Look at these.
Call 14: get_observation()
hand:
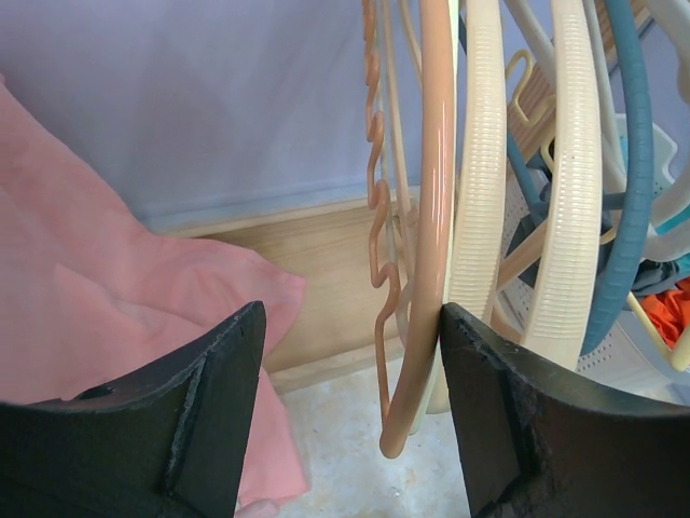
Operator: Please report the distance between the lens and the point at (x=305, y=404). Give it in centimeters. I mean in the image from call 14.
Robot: 53.1 cm
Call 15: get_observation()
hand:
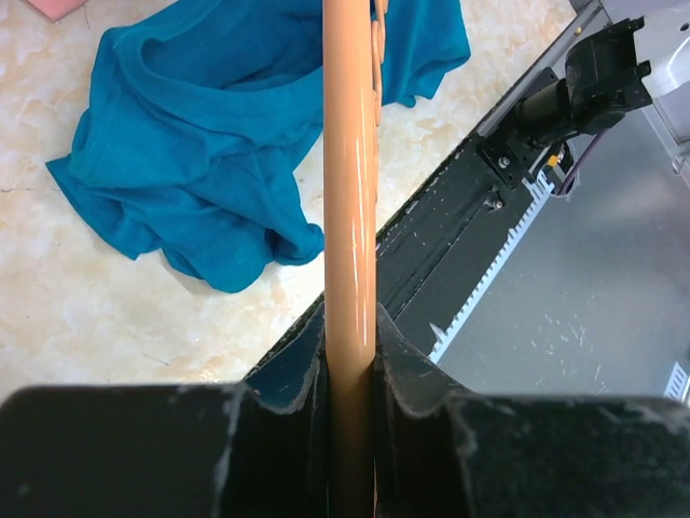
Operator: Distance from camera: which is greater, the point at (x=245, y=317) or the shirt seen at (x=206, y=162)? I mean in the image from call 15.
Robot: the point at (x=245, y=317)
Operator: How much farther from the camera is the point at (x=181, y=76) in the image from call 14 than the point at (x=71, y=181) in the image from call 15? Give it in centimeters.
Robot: 19.4 cm
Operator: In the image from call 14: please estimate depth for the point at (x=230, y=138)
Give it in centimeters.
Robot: 58.3 cm
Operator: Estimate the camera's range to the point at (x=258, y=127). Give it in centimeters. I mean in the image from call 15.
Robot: 29.4 cm
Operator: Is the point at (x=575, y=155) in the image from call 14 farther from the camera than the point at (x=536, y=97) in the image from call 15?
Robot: no
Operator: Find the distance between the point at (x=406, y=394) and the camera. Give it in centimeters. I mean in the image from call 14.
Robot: 14.8 cm
